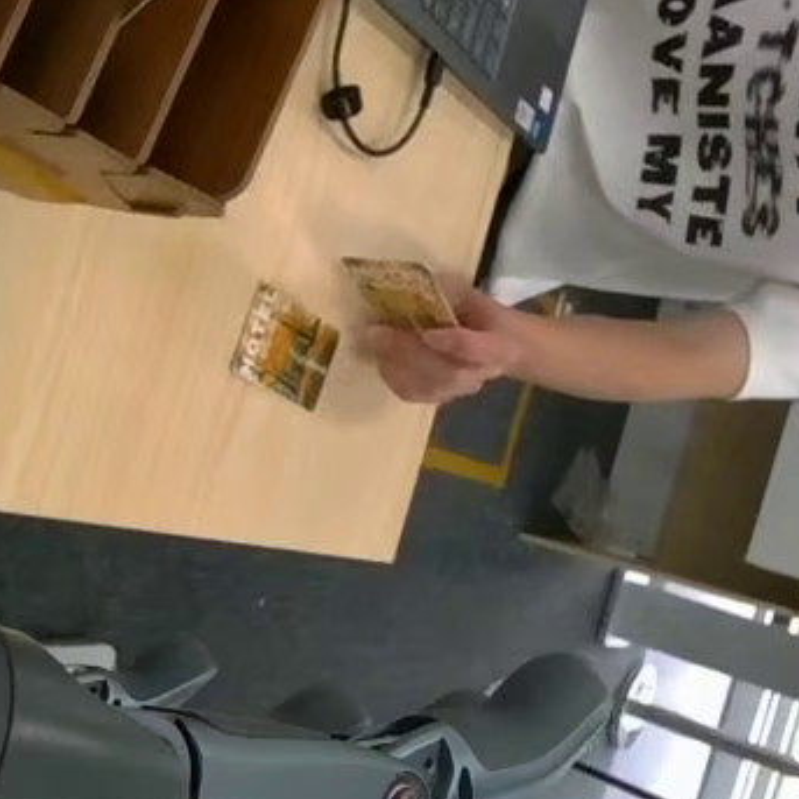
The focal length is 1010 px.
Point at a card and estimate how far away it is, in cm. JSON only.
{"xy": [285, 348], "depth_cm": 58.5}
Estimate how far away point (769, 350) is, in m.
0.82
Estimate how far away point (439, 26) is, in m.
0.60
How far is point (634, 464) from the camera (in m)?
3.08
